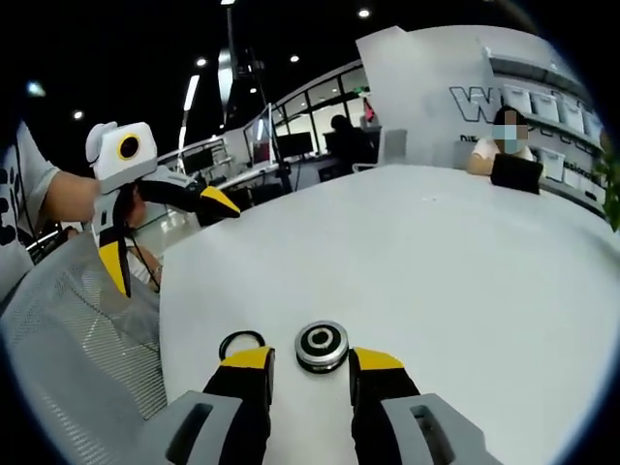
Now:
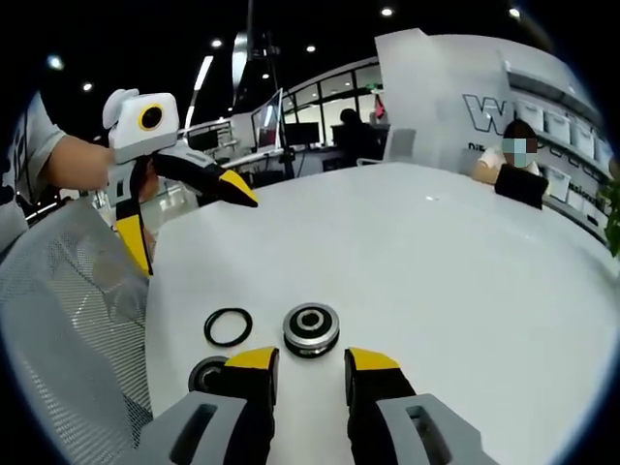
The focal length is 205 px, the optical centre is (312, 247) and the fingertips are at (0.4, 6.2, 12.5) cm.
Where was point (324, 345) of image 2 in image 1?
[335, 360]
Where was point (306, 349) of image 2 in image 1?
[318, 365]
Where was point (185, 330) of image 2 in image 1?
[200, 354]
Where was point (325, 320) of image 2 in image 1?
[334, 337]
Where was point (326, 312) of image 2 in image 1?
[335, 329]
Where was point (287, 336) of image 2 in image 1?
[299, 355]
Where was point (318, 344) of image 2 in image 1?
[329, 360]
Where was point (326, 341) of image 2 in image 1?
[337, 357]
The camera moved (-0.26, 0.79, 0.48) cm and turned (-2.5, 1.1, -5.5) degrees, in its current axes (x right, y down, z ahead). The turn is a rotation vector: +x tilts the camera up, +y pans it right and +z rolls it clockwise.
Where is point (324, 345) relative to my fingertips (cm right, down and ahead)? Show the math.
Same point in image 1: (335, 360)
Lens distortion: too large to triangulate
Depth: about 13.4 cm
Right of the camera: about 0.9 cm
Down from the camera: about 7.0 cm
Offset = (right, down, depth) - fingertips = (0.9, 7.0, 13.4) - (0.4, 6.2, 12.5) = (0.5, 0.8, 0.9) cm
If I closed now, would that point be between the fingertips? maybe
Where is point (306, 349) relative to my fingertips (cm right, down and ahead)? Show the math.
Same point in image 1: (318, 365)
Lens distortion: too large to triangulate
Depth: about 13.3 cm
Right of the camera: about -0.4 cm
Down from the camera: about 7.2 cm
Offset = (right, down, depth) - fingertips = (-0.4, 7.2, 13.3) - (0.4, 6.2, 12.5) = (-0.8, 1.0, 0.8) cm
If I closed now, would that point be between the fingertips? maybe
